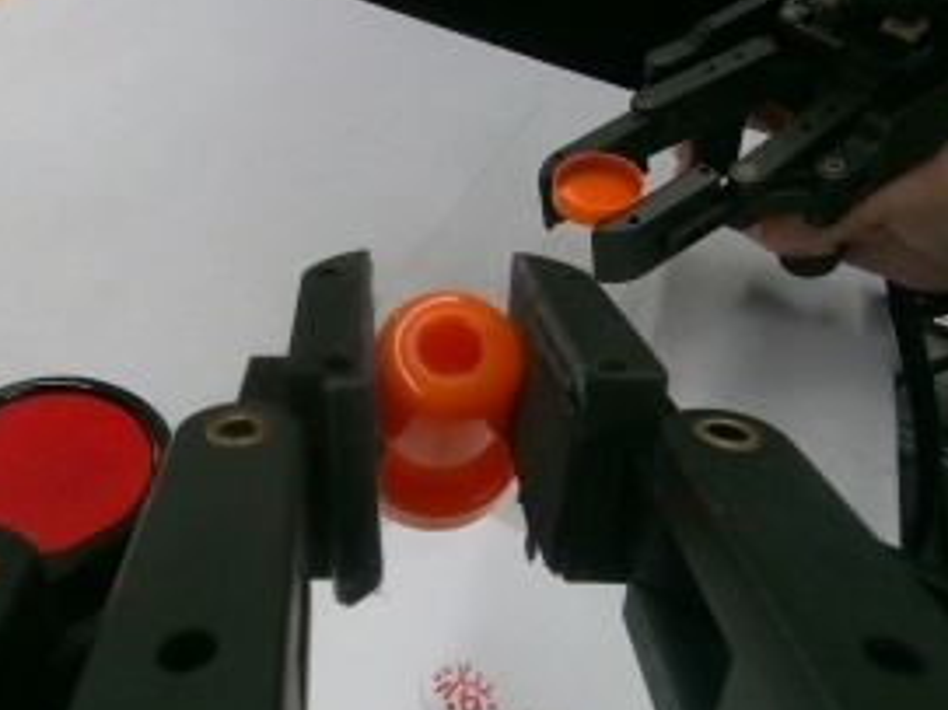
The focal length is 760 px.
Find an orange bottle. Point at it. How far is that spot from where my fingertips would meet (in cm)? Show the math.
Where the fingertips would meet: pixel (421, 359), depth ≈ 10.8 cm
Orange bottle: pixel (446, 341), depth ≈ 10.1 cm
Forward = object depth − fingertip depth = 10.1 − 10.8 = -0.7 cm
Right of the fingertips ≈ 0.3 cm
Down from the fingertips ≈ -0.2 cm
Straight-line distance = √(forward² + right² + down²) = √((-0.7)² + 0.3² + (-0.2)²) = 0.8 cm
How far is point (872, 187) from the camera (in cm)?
22.4
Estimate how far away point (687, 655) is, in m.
0.072
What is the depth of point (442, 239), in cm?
33.3
